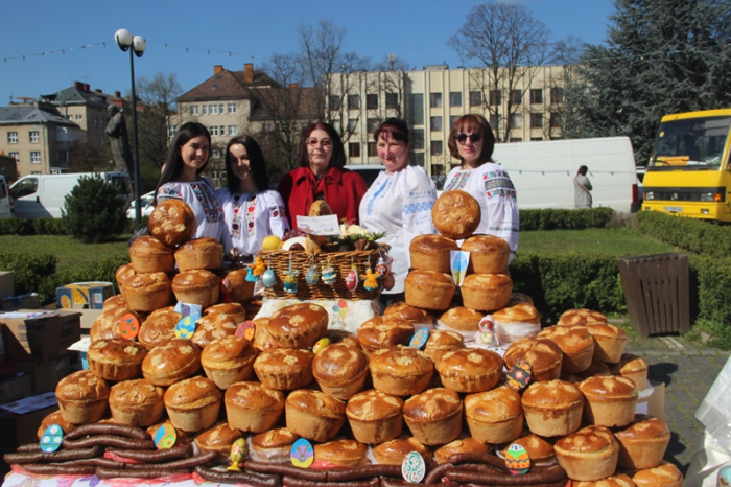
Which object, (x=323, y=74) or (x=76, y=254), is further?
(x=323, y=74)

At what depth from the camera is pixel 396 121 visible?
4082mm

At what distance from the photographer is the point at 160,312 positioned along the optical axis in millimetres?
3287

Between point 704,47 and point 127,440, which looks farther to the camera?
point 704,47

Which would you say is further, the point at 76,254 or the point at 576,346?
the point at 76,254

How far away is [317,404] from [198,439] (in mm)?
655

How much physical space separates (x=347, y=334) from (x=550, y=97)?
2027 inches

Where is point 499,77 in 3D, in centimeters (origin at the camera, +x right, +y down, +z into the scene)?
(1084, -1337, 4503)

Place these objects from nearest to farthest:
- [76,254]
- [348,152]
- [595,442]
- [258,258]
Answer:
[595,442] → [258,258] → [76,254] → [348,152]

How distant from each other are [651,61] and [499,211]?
82.9 feet

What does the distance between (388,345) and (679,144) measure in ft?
50.6

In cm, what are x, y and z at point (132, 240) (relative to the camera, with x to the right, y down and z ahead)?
(-154, -2, 368)

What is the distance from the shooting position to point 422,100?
57344 mm

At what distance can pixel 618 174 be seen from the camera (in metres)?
19.7

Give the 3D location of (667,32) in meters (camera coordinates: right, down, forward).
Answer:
(13.42, -9.34, 24.73)

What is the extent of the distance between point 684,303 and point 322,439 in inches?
244

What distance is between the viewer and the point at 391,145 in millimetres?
4094

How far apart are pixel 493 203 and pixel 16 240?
1887cm

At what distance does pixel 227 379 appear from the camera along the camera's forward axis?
280 centimetres

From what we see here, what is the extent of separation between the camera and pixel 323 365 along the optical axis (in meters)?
2.67

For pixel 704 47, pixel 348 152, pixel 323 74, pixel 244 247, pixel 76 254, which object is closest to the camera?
pixel 244 247

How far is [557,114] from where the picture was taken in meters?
40.2

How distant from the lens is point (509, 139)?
46.5 metres
